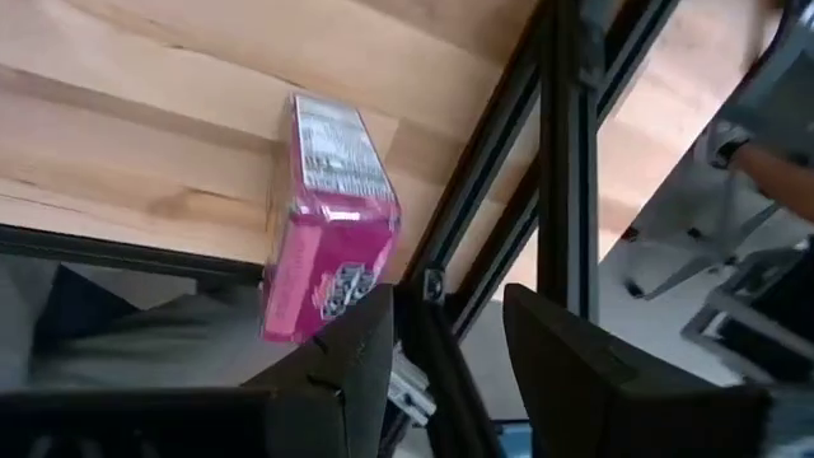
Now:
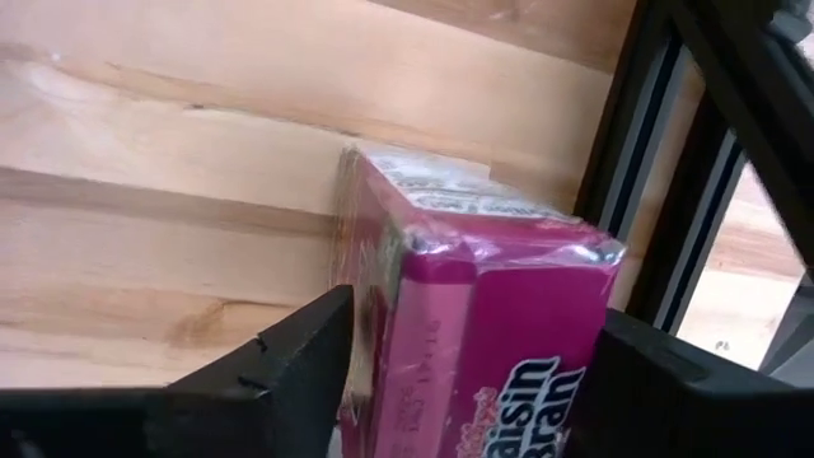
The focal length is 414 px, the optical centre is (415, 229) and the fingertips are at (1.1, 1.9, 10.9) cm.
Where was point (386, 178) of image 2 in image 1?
[300, 150]
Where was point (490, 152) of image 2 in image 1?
[402, 112]
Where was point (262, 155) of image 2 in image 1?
[226, 90]
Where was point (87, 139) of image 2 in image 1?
[85, 56]
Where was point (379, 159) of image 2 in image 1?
[304, 126]
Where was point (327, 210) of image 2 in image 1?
[273, 137]
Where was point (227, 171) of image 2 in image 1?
[197, 97]
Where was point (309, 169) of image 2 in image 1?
[262, 105]
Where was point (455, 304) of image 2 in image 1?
[311, 232]
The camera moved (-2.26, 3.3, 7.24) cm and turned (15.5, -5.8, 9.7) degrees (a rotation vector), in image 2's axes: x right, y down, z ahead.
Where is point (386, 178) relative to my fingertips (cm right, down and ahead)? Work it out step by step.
Same point in image 1: (300, 150)
Lens distortion: small
Without the rotation = (300, 150) rotated by (-15.5, 5.8, -9.7) degrees = (343, 279)
Parallax in y = 279 - 178 = 101 px
Pixels from centre = 279 - 229 = 50 px
Depth = (focal length * move down - pixels from centre * move ahead) / parallax = (414 * 3.3 - 50 * 7.24) / 101 = (1366.2 - 362) / 101 = 1004.2 / 101 = 9.9 cm
Right of the camera = (x - centre x) * depth / focal length = (386 - 415) * 9.9 / 414 = -0.7 cm
Down from the camera = (y - centre y) * depth / focal length = (178 - 229) * 9.9 / 414 = -1.2 cm
Offset = (right, down, depth) - fingertips = (-0.7, -1.2, 9.9) - (1.1, 1.9, 10.9) = (-1.8, -3.1, -1.0) cm
Would closing now pinch that exact spot? no
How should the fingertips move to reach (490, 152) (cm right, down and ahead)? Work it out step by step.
Same point in image 1: (402, 112)
Lens distortion: small
Without the rotation = (402, 112) rotated by (-15.5, 5.8, -9.7) degrees = (434, 227)
Parallax in y = 227 - 152 = 75 px
Pixels from centre = 227 - 229 = -2 px
Depth = (focal length * move down - pixels from centre * move ahead) / parallax = (414 * 3.3 - (-2) * 7.24) / 75 = (1366.2 - (-14.48)) / 75 = 1380.68 / 75 = 18.4 cm
Right of the camera = (x - centre x) * depth / focal length = (490 - 415) * 18.4 / 414 = 3.3 cm
Down from the camera = (y - centre y) * depth / focal length = (152 - 229) * 18.4 / 414 = -3.4 cm
Offset = (right, down, depth) - fingertips = (3.3, -3.4, 18.4) - (1.1, 1.9, 10.9) = (2.2, -5.3, 7.5) cm
Would closing now pinch that exact spot? no
